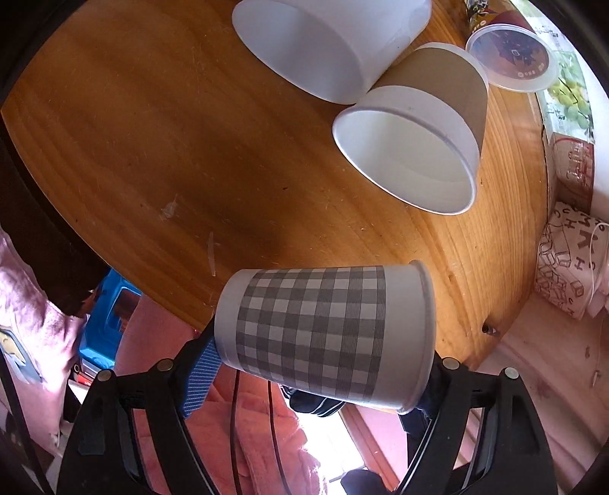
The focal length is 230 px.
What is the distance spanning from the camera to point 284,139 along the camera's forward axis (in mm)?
109

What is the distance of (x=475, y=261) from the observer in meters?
0.202

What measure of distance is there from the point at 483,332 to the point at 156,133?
0.473 meters

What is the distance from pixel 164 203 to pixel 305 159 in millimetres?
78

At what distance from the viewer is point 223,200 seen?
0.113 m

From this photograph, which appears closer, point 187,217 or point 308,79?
point 308,79

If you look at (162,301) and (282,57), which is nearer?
(282,57)

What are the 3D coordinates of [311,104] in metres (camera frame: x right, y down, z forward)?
(0.004, -0.079, 0.105)

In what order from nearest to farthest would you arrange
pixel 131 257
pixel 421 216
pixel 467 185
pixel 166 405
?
pixel 166 405
pixel 467 185
pixel 131 257
pixel 421 216

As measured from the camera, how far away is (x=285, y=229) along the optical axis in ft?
0.423

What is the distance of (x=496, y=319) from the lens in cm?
30.1

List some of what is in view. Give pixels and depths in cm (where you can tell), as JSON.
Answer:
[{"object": "grey-and-white checked paper cup", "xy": [320, 335], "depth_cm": 7.7}, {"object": "brown-sleeved paper cup", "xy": [419, 130]}, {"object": "white container", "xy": [324, 42]}]

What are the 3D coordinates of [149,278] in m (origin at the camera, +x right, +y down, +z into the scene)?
(-0.091, 0.014, 0.115)

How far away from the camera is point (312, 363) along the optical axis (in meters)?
0.075

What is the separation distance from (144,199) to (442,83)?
0.491 ft

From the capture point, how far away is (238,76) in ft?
0.291

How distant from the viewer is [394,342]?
0.067 m

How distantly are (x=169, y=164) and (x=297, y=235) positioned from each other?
0.265 ft
